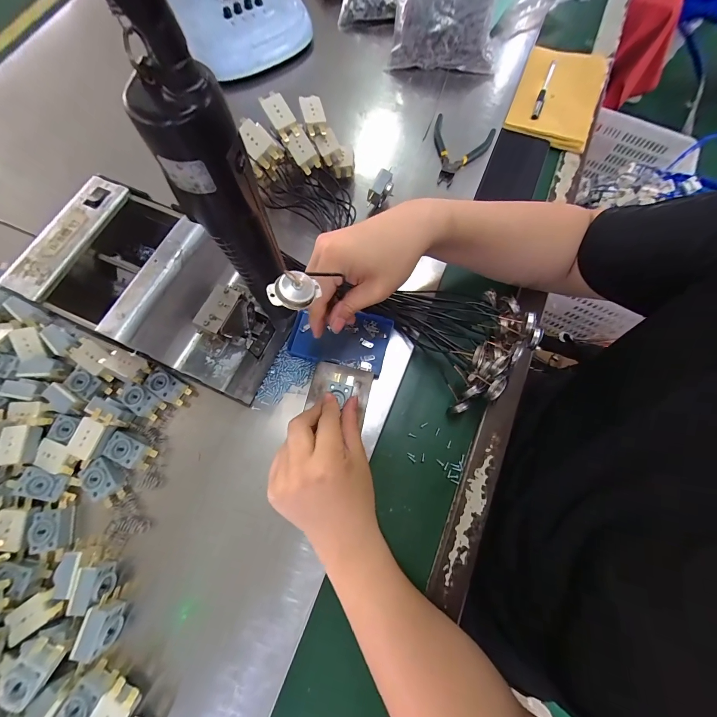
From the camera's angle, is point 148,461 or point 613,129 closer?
point 148,461

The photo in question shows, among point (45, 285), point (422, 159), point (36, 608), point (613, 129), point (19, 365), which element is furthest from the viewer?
point (613, 129)

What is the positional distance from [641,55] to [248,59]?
1.542m

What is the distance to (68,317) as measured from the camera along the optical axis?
0.245 m

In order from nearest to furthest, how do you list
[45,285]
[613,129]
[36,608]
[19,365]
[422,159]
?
[45,285], [36,608], [19,365], [422,159], [613,129]

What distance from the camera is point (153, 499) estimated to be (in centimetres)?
33.7

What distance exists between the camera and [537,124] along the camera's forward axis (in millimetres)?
510

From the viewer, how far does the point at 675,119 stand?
167.0cm

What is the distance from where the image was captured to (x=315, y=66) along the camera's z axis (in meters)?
0.575

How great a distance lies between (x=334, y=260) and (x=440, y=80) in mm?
514

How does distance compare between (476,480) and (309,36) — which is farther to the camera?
(309,36)

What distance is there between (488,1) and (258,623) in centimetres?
86.4

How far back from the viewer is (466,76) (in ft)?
1.765

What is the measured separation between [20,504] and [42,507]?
21 mm

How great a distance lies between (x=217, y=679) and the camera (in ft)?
0.934

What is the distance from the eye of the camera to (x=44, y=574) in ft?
1.004

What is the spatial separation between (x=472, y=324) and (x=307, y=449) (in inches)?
9.36

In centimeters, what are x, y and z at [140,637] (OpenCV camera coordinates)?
(-20.8, 26.6, 30.1)

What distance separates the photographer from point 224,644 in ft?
0.960

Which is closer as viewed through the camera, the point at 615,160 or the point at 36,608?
the point at 36,608

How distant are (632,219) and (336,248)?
0.286m

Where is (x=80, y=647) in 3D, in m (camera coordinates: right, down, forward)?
(-0.243, 0.253, 0.276)

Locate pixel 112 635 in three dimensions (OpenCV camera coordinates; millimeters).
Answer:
(-224, 252, 287)
